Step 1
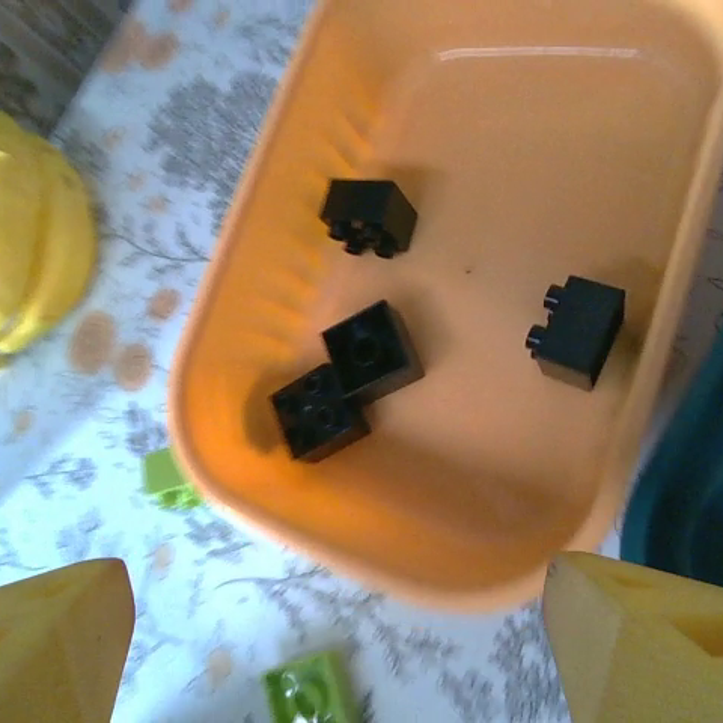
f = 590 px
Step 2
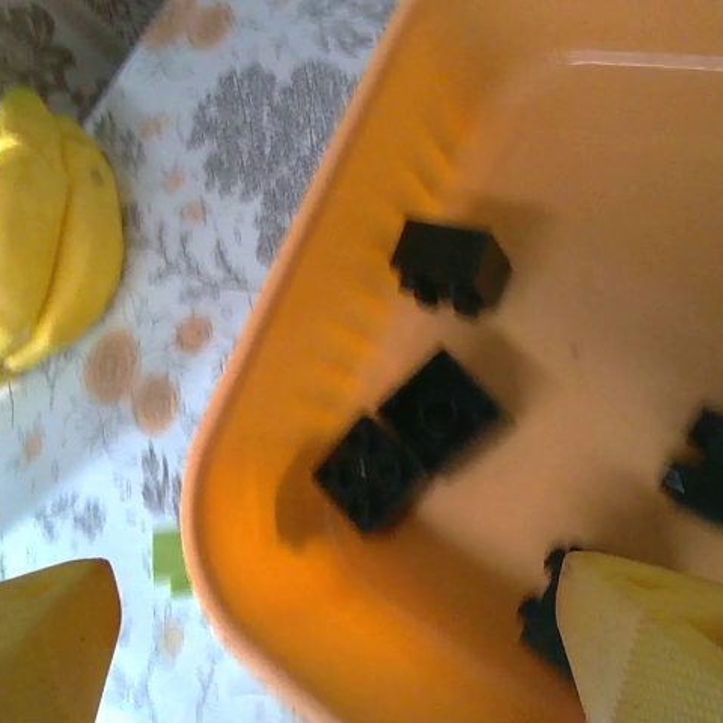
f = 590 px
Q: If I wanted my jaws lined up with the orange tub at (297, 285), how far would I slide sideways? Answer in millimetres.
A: left 11 mm
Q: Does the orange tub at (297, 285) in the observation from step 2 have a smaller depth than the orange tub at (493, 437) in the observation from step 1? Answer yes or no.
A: yes
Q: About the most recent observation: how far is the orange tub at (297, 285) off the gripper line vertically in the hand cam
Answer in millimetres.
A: up 14 mm
